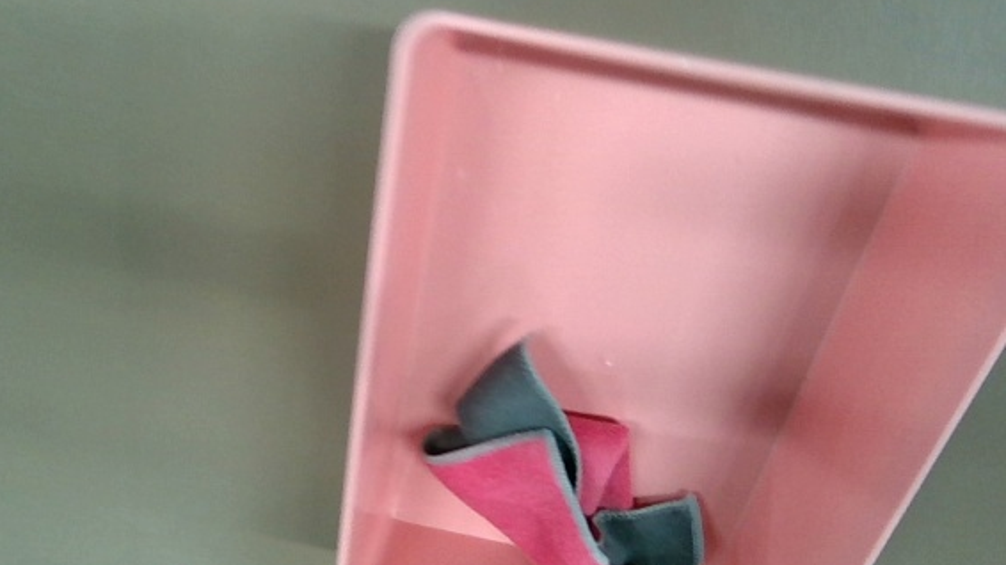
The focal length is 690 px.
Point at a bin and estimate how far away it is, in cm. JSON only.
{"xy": [649, 176], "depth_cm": 34.0}
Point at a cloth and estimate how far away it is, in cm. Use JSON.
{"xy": [553, 505], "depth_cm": 37.9}
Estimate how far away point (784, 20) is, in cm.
30.3
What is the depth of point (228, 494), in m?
0.467
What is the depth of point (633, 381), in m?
0.392
